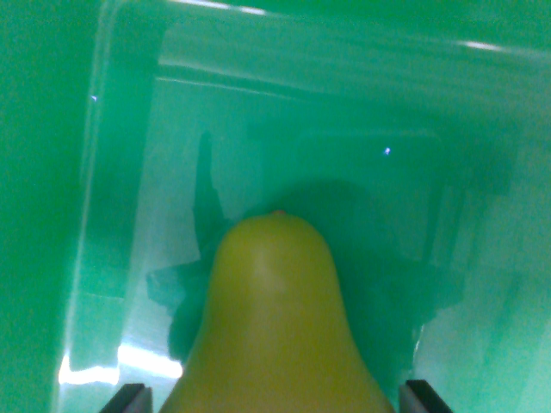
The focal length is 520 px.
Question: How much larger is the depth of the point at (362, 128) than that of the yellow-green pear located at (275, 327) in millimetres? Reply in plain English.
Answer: About 38 millimetres.

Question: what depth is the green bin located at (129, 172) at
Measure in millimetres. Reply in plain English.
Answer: It's 155 millimetres away.

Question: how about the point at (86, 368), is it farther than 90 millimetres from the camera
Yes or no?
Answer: yes

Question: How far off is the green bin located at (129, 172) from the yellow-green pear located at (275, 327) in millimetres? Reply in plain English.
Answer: Best guess: 71 millimetres.

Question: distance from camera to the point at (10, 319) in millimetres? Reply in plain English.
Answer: Estimated at 140 millimetres.

